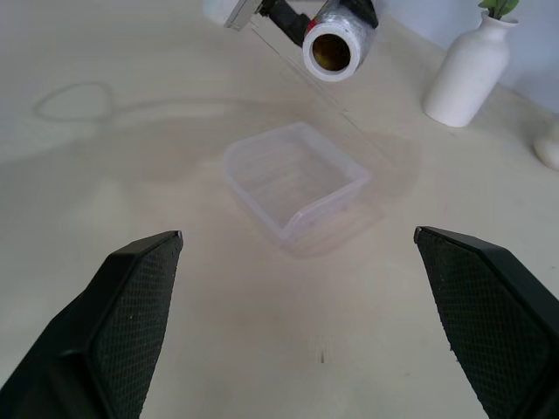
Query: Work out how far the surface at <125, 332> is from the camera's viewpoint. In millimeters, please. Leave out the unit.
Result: 65
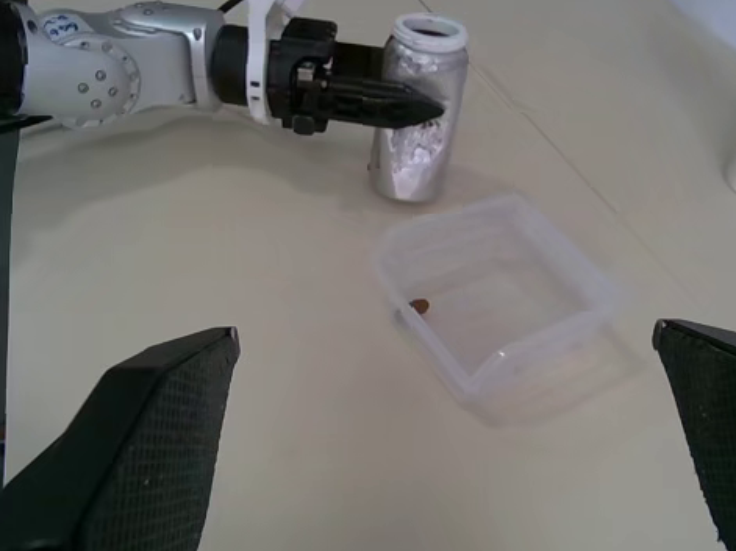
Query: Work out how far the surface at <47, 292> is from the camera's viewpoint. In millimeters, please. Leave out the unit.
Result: 318
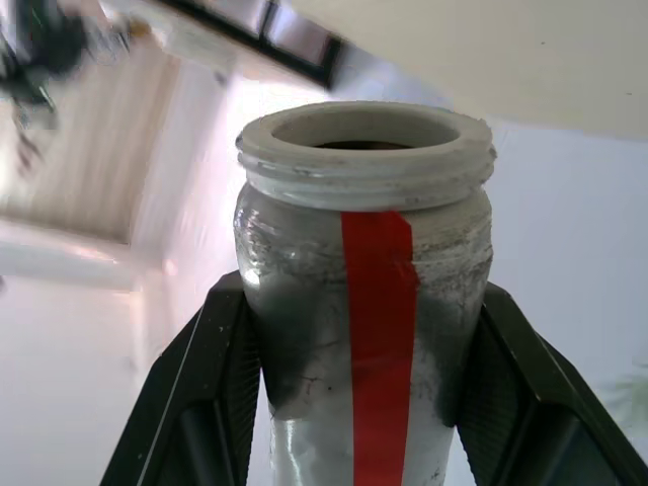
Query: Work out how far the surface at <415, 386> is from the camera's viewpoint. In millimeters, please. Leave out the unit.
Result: 67
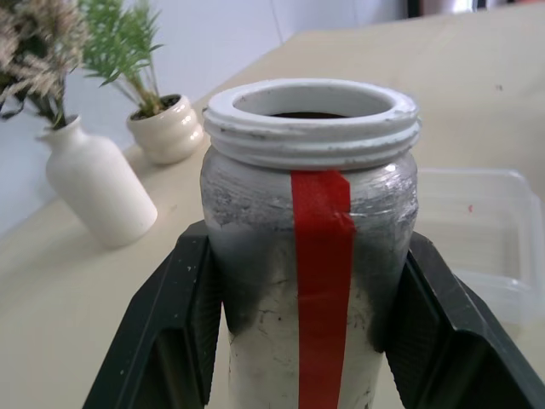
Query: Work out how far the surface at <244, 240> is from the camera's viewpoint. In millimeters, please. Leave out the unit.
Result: 62
